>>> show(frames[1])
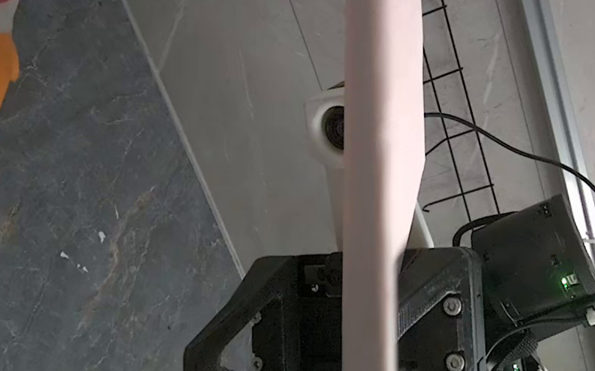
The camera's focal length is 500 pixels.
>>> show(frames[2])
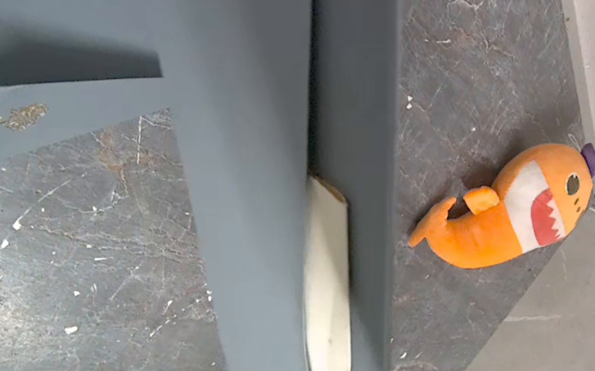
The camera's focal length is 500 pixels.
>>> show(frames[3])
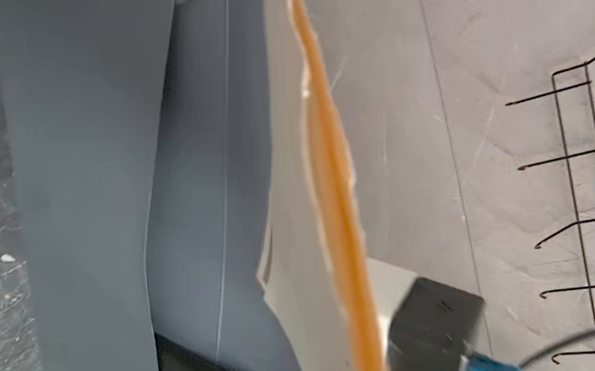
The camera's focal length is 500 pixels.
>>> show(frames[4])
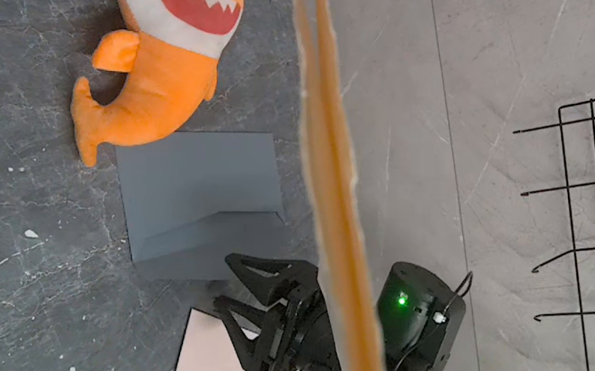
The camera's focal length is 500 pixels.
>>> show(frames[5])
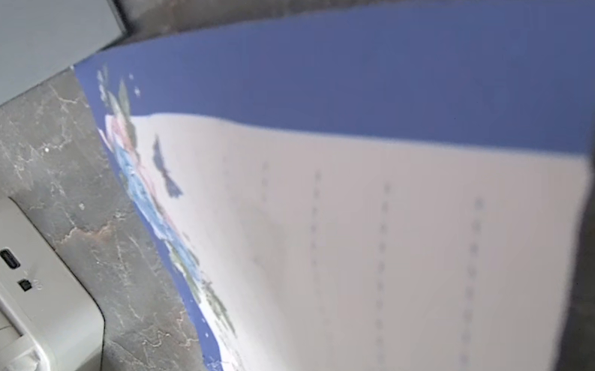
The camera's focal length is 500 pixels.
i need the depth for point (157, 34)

10.2 centimeters

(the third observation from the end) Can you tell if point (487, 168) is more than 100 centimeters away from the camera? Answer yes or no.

no

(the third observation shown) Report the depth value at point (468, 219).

67.0 centimeters

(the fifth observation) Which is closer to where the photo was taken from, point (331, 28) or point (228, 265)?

point (331, 28)

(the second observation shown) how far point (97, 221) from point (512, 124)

43.5 centimeters

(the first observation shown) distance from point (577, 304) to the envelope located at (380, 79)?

22.0 centimeters

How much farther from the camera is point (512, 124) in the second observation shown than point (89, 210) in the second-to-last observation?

9.2 centimeters

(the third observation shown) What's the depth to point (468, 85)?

64.6 centimeters

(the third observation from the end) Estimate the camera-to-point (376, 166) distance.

75.9 centimeters

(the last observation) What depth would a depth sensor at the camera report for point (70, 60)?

12.9 centimeters

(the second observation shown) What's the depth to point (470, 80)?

48.1 centimeters

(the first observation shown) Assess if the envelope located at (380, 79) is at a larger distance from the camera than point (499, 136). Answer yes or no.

no

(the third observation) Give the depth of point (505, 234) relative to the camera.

63.7 centimeters

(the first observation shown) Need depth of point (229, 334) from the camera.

19.5 centimeters

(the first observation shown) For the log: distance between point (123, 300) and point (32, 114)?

18.8 centimeters

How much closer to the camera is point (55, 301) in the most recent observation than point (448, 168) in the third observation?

46.2 centimeters

